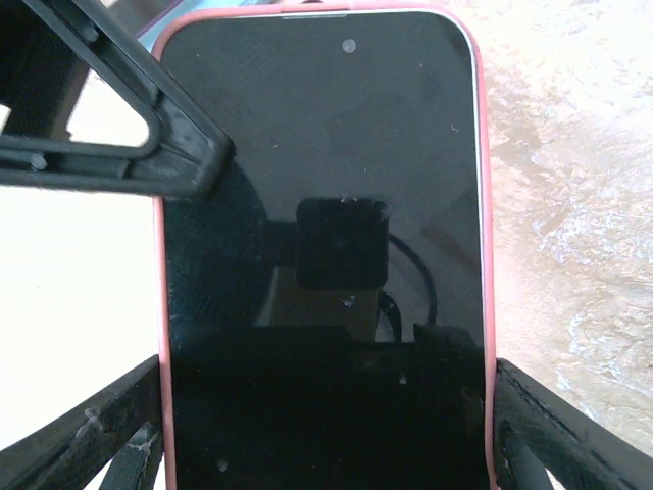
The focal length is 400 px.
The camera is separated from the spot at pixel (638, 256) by 20.7 centimetres.
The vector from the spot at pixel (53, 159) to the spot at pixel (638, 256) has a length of 25.3 centimetres.
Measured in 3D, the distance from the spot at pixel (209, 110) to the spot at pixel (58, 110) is 4.0 centimetres.
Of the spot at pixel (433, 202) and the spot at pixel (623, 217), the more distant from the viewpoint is the spot at pixel (623, 217).
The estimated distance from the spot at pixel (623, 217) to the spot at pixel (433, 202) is 19.0 centimetres.
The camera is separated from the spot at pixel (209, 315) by 8.7 centimetres.
